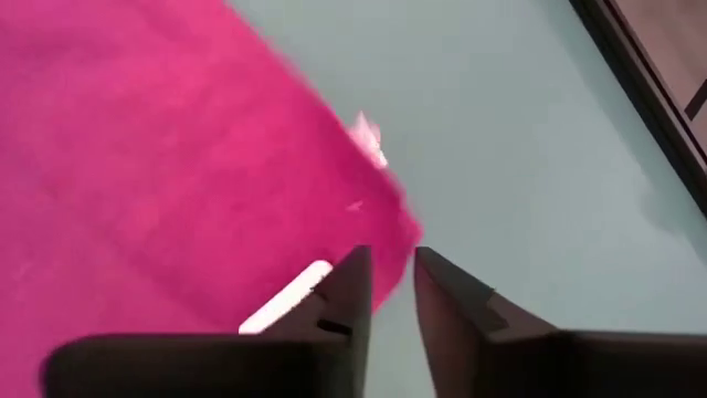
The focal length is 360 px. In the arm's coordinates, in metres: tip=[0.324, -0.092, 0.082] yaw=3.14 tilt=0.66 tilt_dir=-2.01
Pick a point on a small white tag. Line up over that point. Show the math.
Small white tag: pixel (283, 300)
Spot straight below the gripper: (330, 270)
Error right in the image ≈ -0.023 m
Error up in the image ≈ -0.014 m
Image right, in the arm's axes = (cos(yaw), sin(yaw)) = (cos(3.14), sin(3.14)) = (-1.000, 0.002)
Image up, in the arm's axes = (-sin(yaw), cos(yaw)) = (-0.002, -1.000)
Move = error right × image right + error up × image up = -0.023 × (-1.000, 0.002) + (-0.014) × (-0.002, -1.000) = (0.023, 0.014) m
New position = tip + move = (0.324, -0.092) + (0.023, 0.014) = (0.347, -0.078) m
Length of the move = √(0.023² + 0.014²) = 0.027 m
Lined up before the move (within 0.02 m)? 0.027 ≥ 0.02, so no
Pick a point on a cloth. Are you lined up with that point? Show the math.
Cloth: pixel (188, 173)
Spot straight below the gripper: (330, 270)
Error right in the image ≈ -0.070 m
Error up in the image ≈ 0.043 m
Image right, in the arm's axes = (cos(yaw), sin(yaw)) = (cos(3.14), sin(3.14)) = (-1.000, 0.002)
Image up, in the arm's axes = (-sin(yaw), cos(yaw)) = (-0.002, -1.000)
Move = error right × image right + error up × image up = -0.070 × (-1.000, 0.002) + 0.043 × (-0.002, -1.000) = (0.070, -0.043) m
New position = tip + move = (0.324, -0.092) + (0.070, -0.043) = (0.394, -0.135) m
Length of the move = √(0.070² + (-0.043)²) = 0.082 m
Lined up (within 0.02 m)? 0.082 ≥ 0.02, so no
